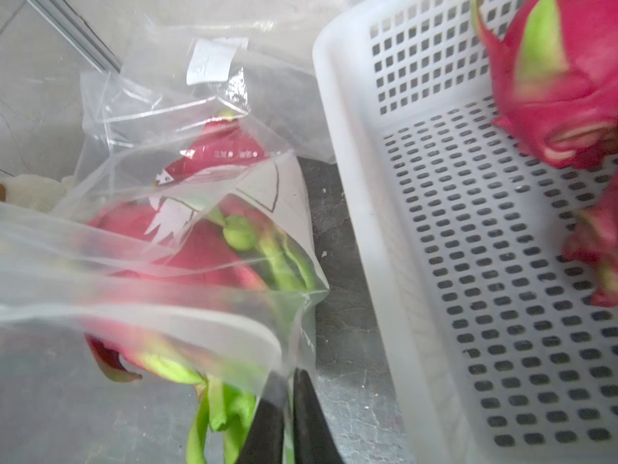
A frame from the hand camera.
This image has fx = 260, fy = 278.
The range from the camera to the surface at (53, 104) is 46.8 cm.
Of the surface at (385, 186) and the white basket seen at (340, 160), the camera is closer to the white basket seen at (340, 160).
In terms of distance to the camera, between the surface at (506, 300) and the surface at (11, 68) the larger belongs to the surface at (11, 68).
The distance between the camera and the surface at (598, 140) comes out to 18.5 cm.
